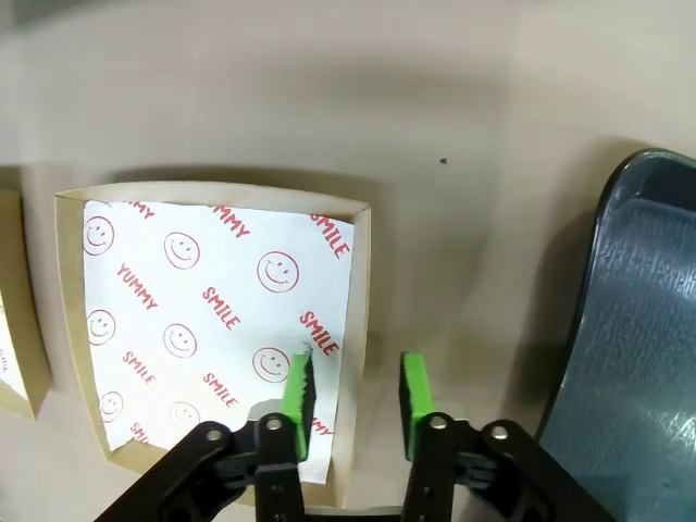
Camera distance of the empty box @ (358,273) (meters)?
The camera is 0.152 m from the empty box @ (358,273).
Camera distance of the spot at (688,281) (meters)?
The camera is 0.139 m from the spot at (688,281).
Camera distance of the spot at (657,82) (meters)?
The camera is 0.123 m from the spot at (657,82).
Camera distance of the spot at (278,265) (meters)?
The camera is 0.158 m from the spot at (278,265).
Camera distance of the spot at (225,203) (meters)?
The camera is 0.149 m from the spot at (225,203).
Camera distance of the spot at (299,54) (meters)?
The camera is 0.138 m from the spot at (299,54).
